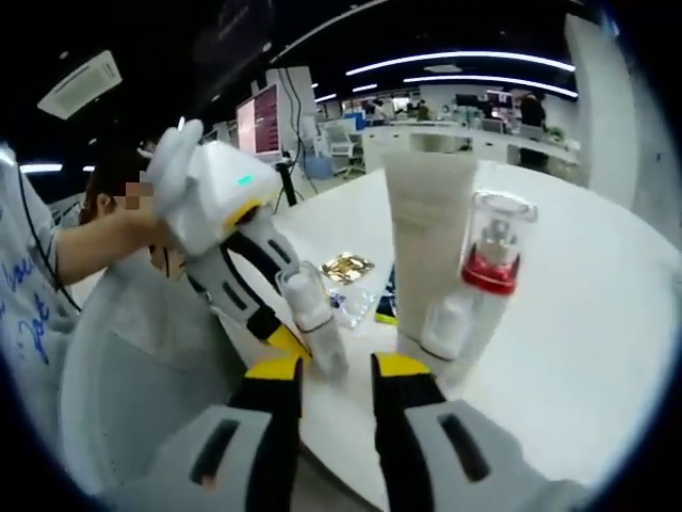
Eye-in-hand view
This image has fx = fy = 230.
From this vantage point, how far off is the spot at 383,378 (millimeters)?
79
Let me know the depth of the held bottle at 309,309. Use millimeters.
140
Tell me which of the pump bottle at 492,261 and the tube at 426,234 sits nearer to the lens.
pump bottle
From the camera's point of view, how much farther is the spot at 306,172 than the spot at 440,289 (millimeters)?
3458
What's the as-the-crow-flies distance from the tube at 426,234 to the held bottle at 309,309 (millimeters)?
87
depth of the spot at 437,270
Use millimeters.
132
Along the viewing direction, how far away is the spot at 315,427 (millimeters)?
156
